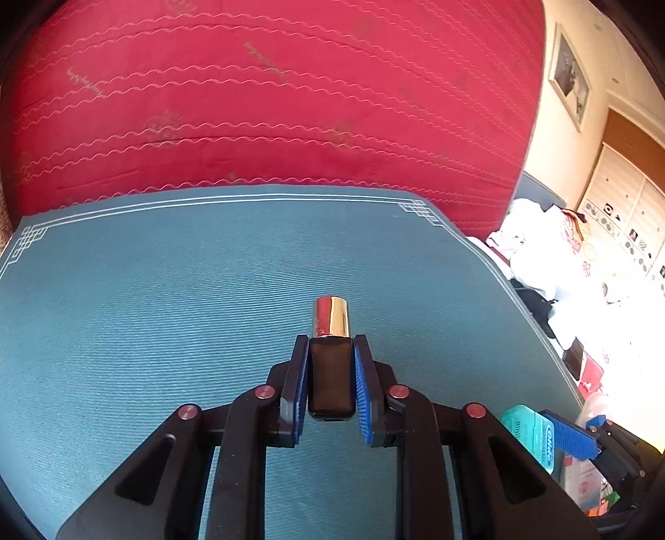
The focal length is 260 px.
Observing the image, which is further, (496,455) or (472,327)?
(472,327)

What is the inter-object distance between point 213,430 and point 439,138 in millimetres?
683

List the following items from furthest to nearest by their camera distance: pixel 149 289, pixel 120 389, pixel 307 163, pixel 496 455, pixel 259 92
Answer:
pixel 307 163 > pixel 259 92 > pixel 149 289 > pixel 120 389 > pixel 496 455

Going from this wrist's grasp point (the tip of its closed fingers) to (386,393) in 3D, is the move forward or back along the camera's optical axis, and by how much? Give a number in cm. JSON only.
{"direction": "back", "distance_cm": 5.8}

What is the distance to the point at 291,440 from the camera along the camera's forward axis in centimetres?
6.3

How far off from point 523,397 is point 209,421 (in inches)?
11.19

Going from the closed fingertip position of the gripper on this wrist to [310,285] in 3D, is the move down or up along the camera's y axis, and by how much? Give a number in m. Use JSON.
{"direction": "up", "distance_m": 0.028}

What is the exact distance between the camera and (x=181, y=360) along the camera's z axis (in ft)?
0.50

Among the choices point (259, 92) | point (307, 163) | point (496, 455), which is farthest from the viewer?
point (307, 163)

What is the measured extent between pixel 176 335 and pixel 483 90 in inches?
34.17

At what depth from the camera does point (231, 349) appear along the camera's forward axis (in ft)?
0.56

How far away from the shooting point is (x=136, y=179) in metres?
0.30

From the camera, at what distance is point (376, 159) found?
0.49 metres

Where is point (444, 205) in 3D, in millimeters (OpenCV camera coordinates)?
(348, -218, 686)

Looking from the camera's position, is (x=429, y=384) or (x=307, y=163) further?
(x=307, y=163)

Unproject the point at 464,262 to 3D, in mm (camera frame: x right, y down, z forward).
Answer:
(204, -24, 344)

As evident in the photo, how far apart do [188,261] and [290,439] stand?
212mm

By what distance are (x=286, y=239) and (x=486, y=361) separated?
0.827 ft

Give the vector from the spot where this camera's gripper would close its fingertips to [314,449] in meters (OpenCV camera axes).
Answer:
(-0.008, 0.072, 0.005)

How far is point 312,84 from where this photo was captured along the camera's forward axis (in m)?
0.35

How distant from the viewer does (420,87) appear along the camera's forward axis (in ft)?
1.37

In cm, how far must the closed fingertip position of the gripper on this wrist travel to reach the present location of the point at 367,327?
9.4

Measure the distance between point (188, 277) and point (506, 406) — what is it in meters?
0.33

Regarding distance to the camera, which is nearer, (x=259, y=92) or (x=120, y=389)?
(x=120, y=389)

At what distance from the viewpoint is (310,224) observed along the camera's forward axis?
0.31m

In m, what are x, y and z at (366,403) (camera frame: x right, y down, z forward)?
(0.012, 0.038, 0.070)

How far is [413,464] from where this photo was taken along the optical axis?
0.04 meters
